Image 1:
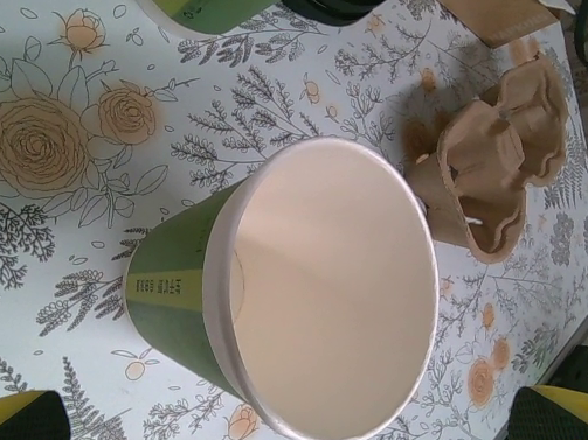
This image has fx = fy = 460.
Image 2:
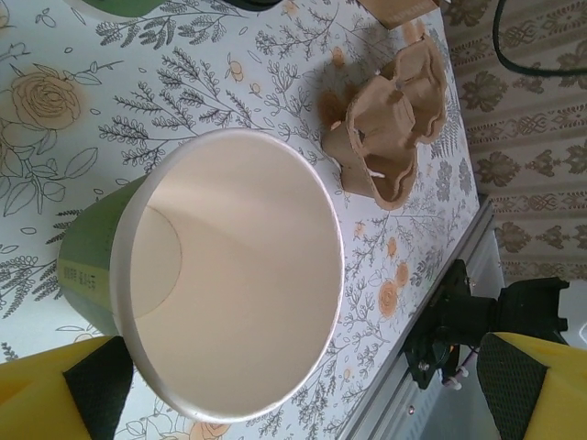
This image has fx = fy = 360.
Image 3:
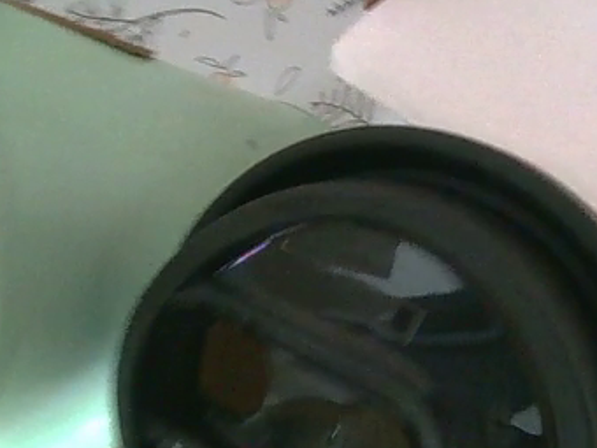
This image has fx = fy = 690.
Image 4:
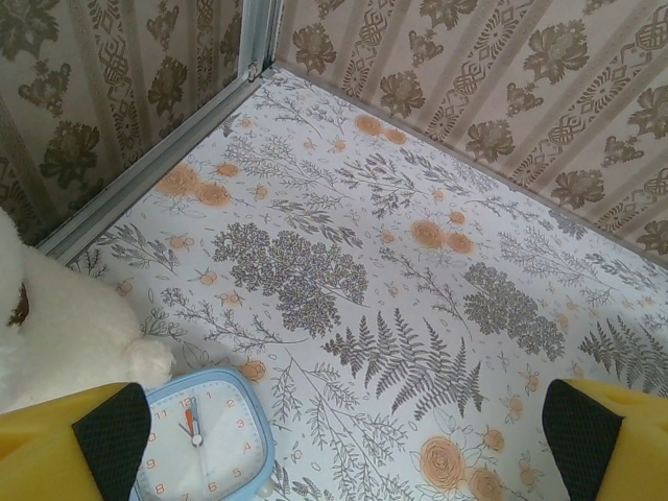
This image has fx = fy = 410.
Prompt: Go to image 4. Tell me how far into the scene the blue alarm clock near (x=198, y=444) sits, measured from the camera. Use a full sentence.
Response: The blue alarm clock near (x=198, y=444) has a depth from the camera of 10.4 in.

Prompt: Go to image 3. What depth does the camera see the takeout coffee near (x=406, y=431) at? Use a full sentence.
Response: As far as I can tell, the takeout coffee near (x=406, y=431) is 3.3 in from the camera.

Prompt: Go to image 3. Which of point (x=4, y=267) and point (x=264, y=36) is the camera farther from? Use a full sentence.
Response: Between point (x=4, y=267) and point (x=264, y=36), the object deeper in the scene is point (x=264, y=36).

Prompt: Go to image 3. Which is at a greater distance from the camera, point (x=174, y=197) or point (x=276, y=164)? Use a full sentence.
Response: Between point (x=174, y=197) and point (x=276, y=164), the object deeper in the scene is point (x=174, y=197).

